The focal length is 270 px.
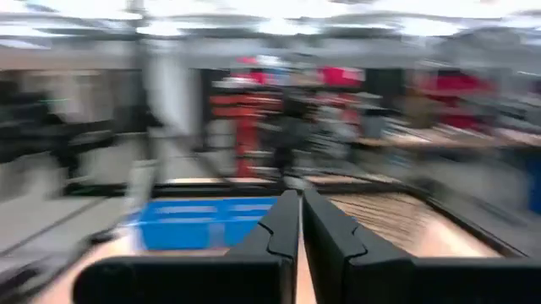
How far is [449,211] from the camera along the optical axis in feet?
1.93

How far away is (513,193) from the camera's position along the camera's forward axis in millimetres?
2344

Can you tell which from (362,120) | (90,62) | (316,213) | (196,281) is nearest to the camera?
(196,281)

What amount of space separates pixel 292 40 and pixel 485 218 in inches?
109.77

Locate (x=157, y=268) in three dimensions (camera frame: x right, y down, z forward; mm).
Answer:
(-15, 15, 35)

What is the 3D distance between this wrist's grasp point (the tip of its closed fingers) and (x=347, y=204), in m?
0.60

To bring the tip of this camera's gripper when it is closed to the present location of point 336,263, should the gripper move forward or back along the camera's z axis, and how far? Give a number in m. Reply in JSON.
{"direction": "back", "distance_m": 0.044}

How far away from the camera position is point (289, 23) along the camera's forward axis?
3.45 meters

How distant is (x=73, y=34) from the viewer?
9.626 ft

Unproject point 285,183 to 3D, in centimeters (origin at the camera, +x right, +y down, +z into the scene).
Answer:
(3.8, 8.2, 76.1)

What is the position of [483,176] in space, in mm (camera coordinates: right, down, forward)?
(2057, 214, 2626)

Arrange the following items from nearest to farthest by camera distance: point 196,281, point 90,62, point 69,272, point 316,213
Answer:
point 196,281 → point 316,213 → point 69,272 → point 90,62

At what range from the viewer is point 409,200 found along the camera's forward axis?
27.21 inches

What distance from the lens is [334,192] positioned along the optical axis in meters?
0.76

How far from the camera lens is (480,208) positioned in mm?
2411

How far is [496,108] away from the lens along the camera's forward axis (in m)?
3.22

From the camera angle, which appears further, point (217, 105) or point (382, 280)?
point (217, 105)

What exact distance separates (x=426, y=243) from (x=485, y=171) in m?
2.79

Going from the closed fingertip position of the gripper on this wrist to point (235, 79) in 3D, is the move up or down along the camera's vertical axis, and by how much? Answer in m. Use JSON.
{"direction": "up", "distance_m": 0.721}

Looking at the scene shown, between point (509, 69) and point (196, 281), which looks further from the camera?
point (509, 69)

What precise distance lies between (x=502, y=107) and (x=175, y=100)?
379.5 cm

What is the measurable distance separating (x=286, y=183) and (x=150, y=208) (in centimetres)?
35.3

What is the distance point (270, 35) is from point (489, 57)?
114.13 inches

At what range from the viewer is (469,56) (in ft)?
11.94

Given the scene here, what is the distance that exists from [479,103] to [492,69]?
734 mm

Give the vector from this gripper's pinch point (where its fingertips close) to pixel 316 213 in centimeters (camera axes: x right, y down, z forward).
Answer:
(0.3, -0.1, -2.6)

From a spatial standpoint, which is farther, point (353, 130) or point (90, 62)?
point (90, 62)
